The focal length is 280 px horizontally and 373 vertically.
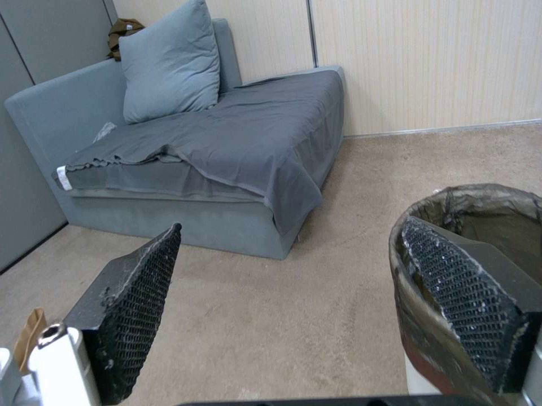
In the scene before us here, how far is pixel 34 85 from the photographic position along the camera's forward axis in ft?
4.453

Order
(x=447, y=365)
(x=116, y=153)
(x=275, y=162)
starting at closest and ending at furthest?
1. (x=447, y=365)
2. (x=275, y=162)
3. (x=116, y=153)

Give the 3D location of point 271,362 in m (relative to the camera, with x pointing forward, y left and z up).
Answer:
(0.648, -0.003, -0.276)

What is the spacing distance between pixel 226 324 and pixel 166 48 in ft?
3.563

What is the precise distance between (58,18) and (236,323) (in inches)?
62.74

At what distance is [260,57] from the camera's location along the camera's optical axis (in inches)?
57.25

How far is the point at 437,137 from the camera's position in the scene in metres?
1.188

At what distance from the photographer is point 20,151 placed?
128.4 centimetres

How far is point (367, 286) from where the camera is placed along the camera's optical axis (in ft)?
2.426

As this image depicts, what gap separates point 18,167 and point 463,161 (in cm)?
191.7

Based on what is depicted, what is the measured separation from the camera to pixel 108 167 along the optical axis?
104.5 cm

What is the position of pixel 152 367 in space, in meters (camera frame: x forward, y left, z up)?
(0.711, 0.306, -0.315)

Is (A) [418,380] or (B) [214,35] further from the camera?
(B) [214,35]

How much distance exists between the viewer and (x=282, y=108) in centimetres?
98.7

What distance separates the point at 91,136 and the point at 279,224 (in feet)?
4.011

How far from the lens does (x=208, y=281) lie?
0.901 m

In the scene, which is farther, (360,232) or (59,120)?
(59,120)

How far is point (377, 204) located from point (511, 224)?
53.9 centimetres

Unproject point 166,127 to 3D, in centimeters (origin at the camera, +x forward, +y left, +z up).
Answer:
(118.2, 44.6, 25.3)

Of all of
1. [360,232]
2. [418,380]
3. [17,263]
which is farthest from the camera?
[17,263]

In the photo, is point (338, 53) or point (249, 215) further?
point (338, 53)

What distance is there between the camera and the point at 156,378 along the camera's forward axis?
2.250 ft

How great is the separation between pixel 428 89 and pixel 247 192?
91.9 cm
